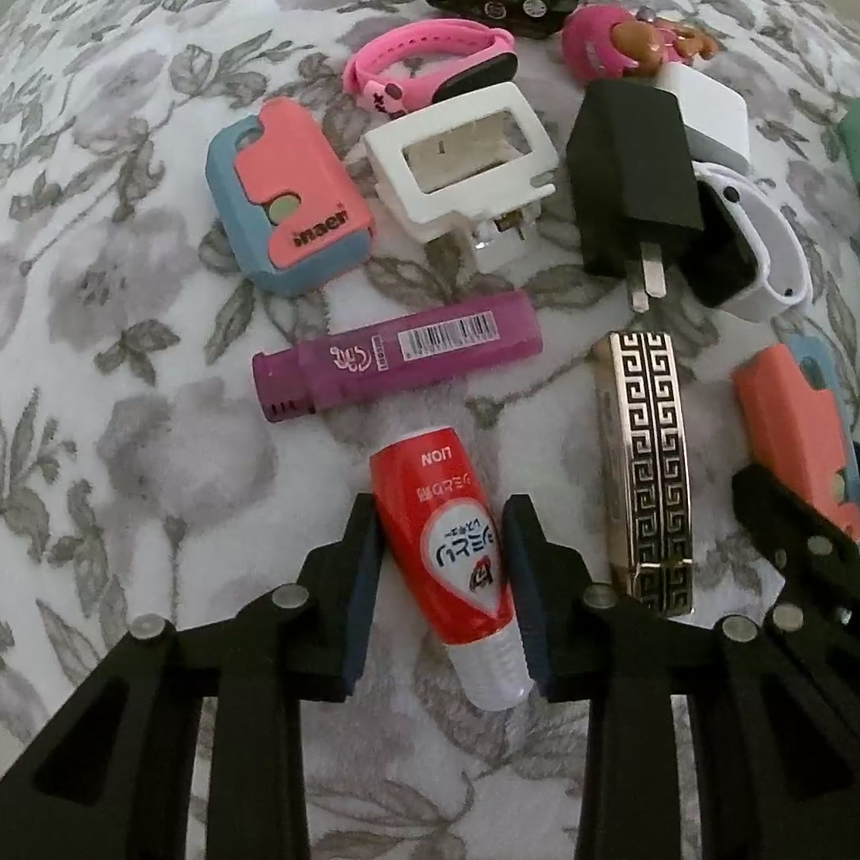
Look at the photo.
Question: Suppose the picture is drawn on a screen starting at its top row. Which shows up first, the purple lighter or the black toy car?
Answer: the black toy car

Question: For a loop over y counting down from height-1 in top-left-origin pixel coordinates, which is reached first, the purple lighter or the black toy car?
Answer: the purple lighter

